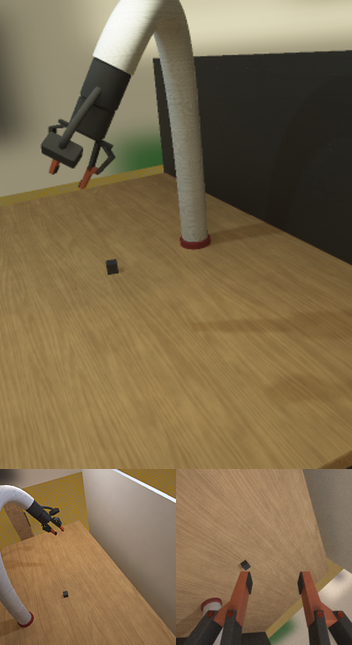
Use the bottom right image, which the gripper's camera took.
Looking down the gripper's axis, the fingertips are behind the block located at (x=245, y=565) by 24.6 cm.
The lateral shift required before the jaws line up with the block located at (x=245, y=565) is 12.7 cm left.
